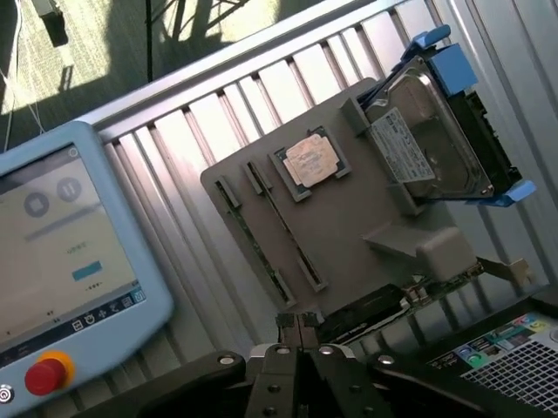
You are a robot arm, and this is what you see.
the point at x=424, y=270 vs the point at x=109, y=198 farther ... The point at x=109, y=198.
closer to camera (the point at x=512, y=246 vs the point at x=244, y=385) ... The point at x=244, y=385.
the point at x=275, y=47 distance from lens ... 354 mm.
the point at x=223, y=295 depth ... 357 mm.
